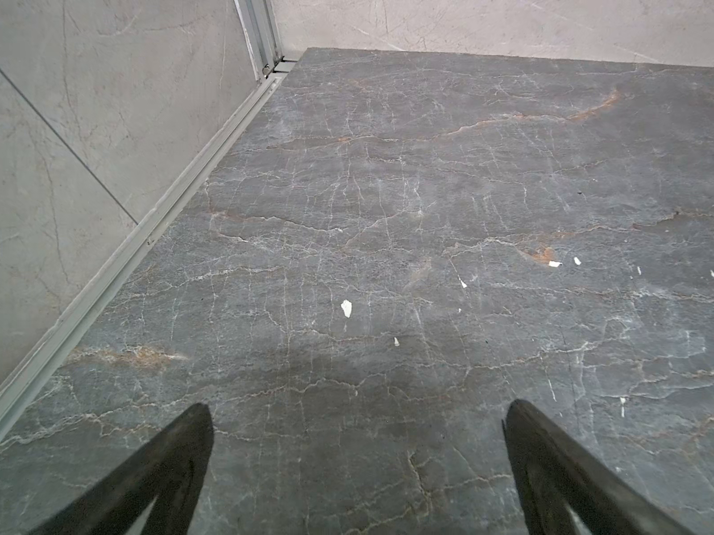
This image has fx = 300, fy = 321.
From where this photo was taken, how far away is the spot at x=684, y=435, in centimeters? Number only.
13.3
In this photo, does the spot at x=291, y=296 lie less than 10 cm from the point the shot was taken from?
No
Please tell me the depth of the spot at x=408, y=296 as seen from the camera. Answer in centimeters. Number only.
18.0
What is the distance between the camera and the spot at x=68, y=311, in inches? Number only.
9.4
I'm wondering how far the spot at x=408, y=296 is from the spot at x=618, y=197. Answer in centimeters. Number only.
17.0
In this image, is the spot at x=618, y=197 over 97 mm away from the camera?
Yes
